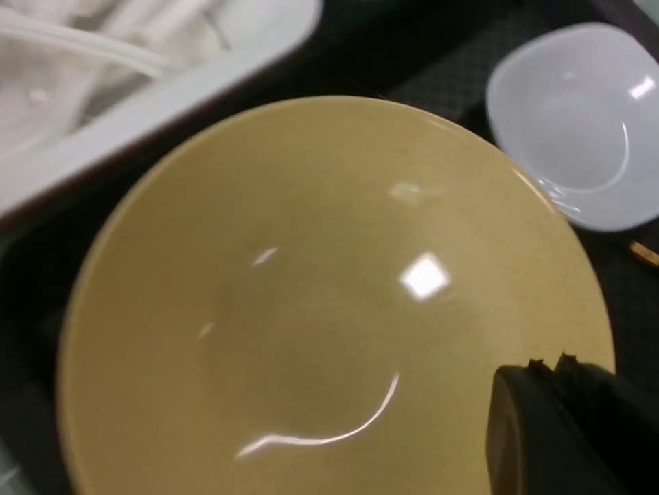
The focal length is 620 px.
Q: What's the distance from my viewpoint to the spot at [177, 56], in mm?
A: 335 millimetres
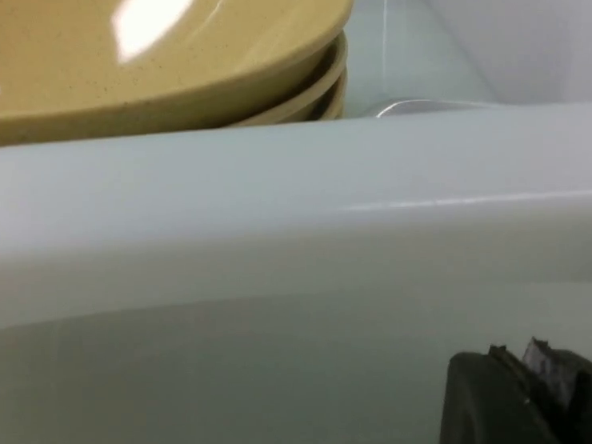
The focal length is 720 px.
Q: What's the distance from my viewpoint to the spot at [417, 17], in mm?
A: 538 millimetres
